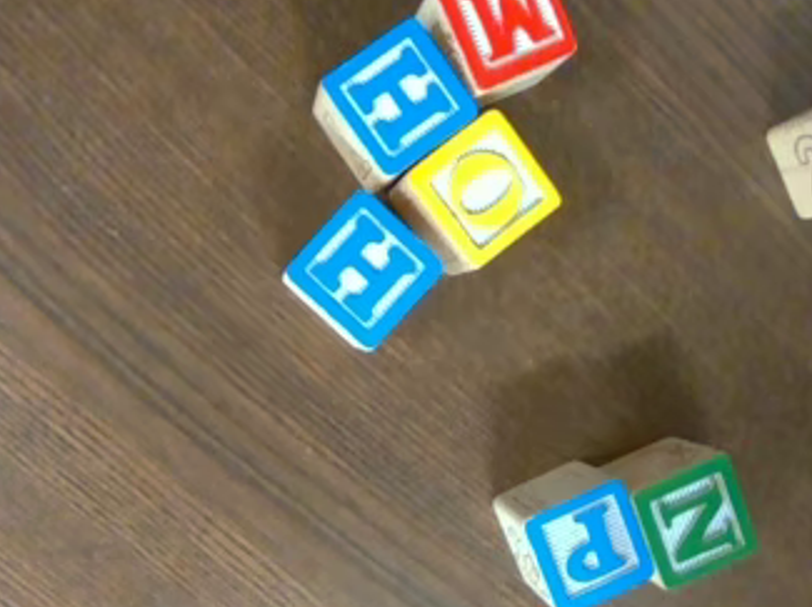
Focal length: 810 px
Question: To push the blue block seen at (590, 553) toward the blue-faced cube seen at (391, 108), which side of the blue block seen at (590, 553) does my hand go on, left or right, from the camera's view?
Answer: Right.

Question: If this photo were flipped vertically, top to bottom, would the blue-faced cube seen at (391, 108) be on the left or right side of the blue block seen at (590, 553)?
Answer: Left.

